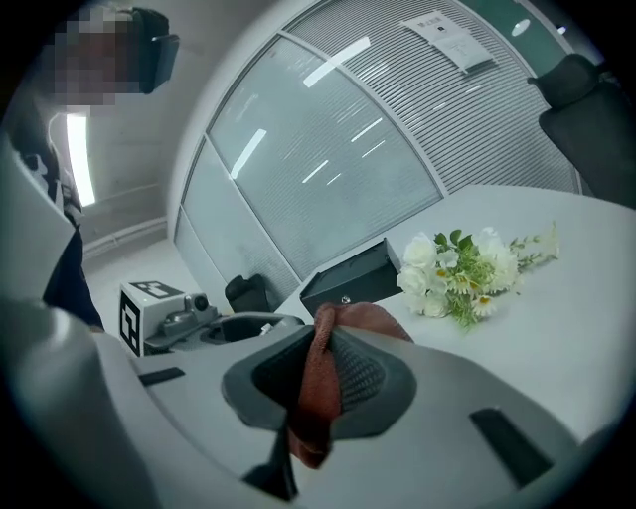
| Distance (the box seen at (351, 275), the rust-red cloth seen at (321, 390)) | 26cm |
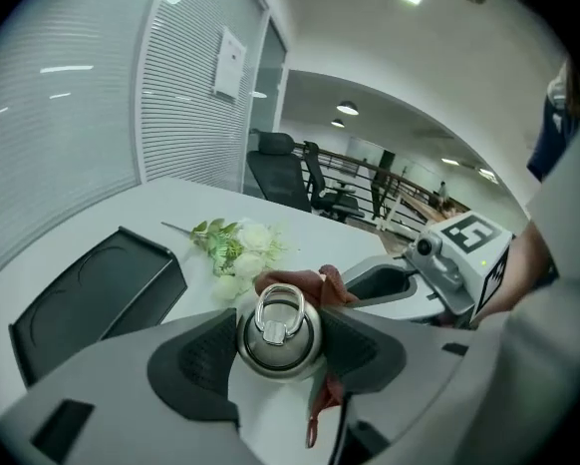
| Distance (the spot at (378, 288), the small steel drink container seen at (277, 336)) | 14cm |
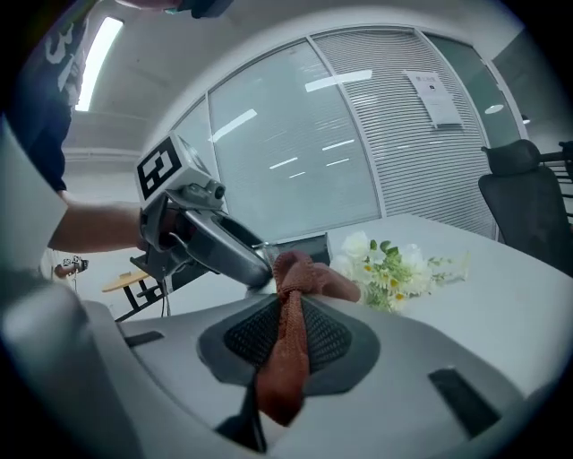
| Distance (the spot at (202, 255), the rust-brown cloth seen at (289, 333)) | 9cm |
